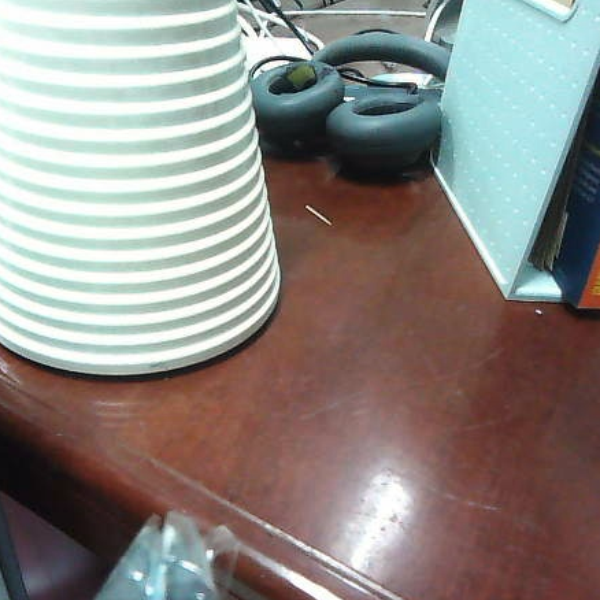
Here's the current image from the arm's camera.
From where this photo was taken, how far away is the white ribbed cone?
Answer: roughly 280 millimetres
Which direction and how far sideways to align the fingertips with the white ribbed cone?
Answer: left by 34 millimetres
